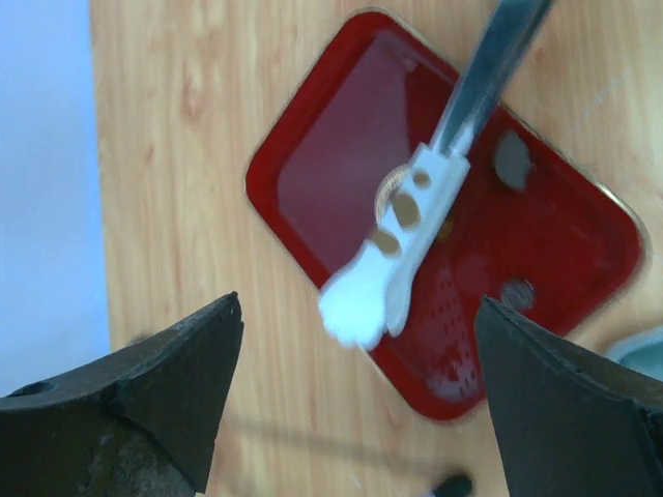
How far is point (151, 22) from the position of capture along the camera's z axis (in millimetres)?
442

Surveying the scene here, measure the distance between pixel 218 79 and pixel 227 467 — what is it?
33.5 centimetres

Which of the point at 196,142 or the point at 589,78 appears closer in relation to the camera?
the point at 589,78

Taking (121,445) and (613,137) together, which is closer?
(121,445)

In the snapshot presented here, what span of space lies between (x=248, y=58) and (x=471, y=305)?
267 mm

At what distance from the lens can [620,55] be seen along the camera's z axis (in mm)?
226

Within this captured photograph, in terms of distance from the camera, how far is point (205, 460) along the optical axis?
11.4cm

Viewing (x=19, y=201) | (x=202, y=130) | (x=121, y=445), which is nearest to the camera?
(x=121, y=445)

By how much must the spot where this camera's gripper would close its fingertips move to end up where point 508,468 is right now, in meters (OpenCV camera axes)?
(0.036, 0.038, -0.038)

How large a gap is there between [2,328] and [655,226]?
1.679 ft

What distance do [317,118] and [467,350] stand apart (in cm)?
19.5

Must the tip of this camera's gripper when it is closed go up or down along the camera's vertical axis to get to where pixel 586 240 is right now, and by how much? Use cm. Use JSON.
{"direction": "up", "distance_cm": 2.3}

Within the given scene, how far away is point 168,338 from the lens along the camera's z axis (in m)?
0.104

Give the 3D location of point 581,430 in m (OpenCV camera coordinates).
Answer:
(0.044, 0.032, 0.074)

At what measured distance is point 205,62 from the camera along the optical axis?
40.1 cm

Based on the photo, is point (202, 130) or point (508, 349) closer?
point (508, 349)

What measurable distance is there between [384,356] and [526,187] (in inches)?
5.47

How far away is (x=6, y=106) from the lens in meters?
0.436

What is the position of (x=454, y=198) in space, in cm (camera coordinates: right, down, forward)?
(7.7, -3.1, 27.5)

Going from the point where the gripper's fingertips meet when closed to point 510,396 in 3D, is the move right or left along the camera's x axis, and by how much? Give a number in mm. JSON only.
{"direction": "right", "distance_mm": 36}

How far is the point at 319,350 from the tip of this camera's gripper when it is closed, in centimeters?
19.6

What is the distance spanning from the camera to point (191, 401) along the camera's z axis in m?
0.104

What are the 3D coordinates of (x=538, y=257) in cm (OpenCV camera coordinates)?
(11.8, 0.5, 24.7)

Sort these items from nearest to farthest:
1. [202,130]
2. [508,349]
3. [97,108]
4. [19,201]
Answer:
[508,349] < [202,130] < [19,201] < [97,108]

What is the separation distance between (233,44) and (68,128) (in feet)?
0.719

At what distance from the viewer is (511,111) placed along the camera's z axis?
24.2 cm

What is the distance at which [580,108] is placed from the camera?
23.7 cm
